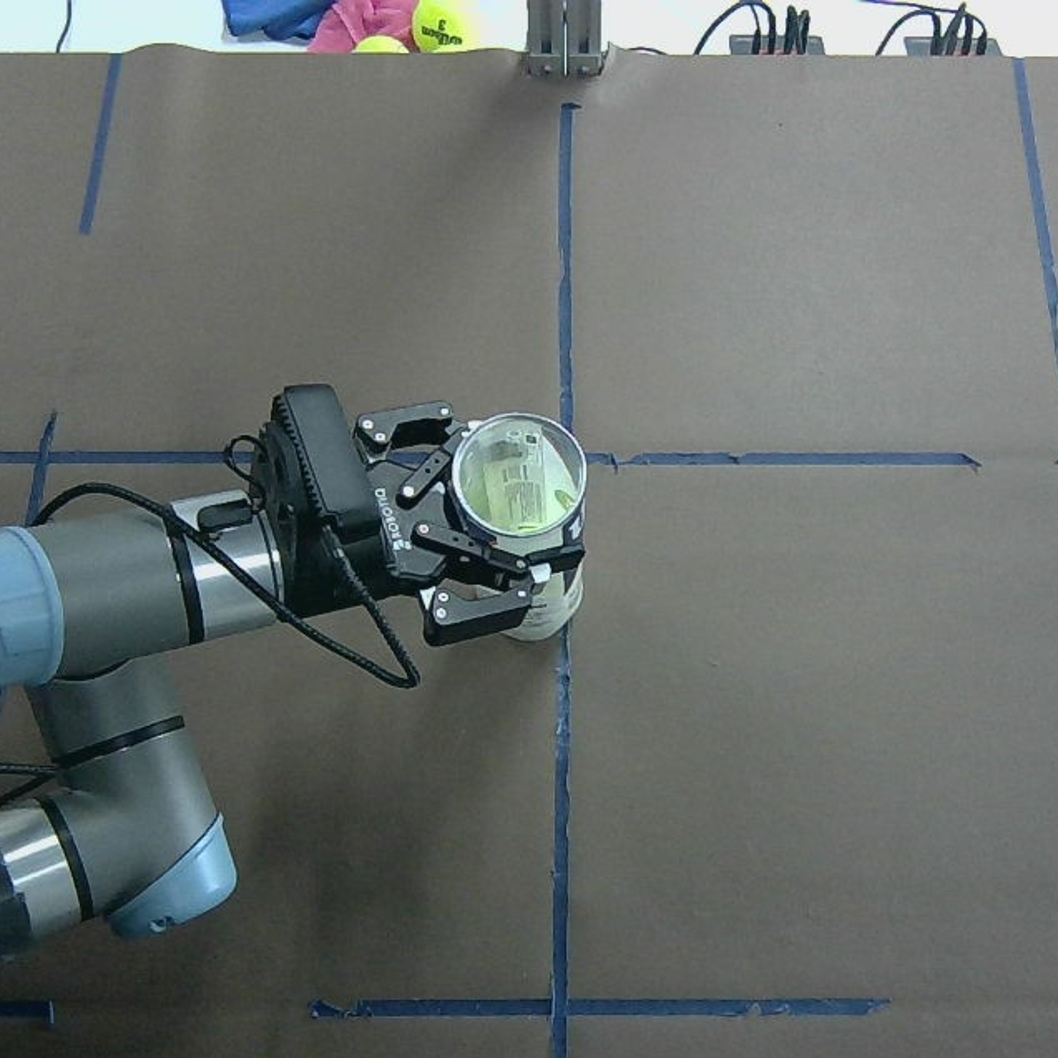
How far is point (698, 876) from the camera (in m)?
0.790
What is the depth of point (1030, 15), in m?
1.203
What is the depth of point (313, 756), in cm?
81.7
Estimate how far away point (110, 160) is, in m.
0.987
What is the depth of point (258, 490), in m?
0.584
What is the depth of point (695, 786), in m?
0.812
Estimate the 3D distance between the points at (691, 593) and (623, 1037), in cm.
31.1
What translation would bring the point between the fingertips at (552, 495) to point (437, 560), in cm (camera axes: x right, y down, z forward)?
-6.2, 4.1, -5.5
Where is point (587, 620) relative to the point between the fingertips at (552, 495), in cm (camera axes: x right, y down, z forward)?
2.0, 7.8, 15.2
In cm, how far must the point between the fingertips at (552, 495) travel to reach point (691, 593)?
19.5
